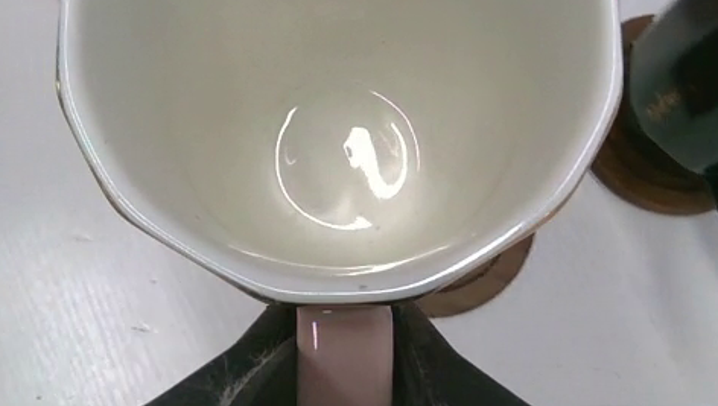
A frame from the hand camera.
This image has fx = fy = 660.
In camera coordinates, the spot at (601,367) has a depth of 26.2 centimetres.
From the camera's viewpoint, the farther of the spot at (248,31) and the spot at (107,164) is the spot at (248,31).
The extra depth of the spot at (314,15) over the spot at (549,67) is 2.6 centimetres.
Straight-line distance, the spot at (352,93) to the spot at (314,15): 1.8 centimetres.
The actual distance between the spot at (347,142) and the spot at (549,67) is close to 4.8 centimetres.
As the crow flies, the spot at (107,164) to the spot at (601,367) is 22.9 centimetres.
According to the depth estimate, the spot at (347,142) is 13.6 centimetres from the camera.
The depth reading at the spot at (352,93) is 13.7 centimetres.
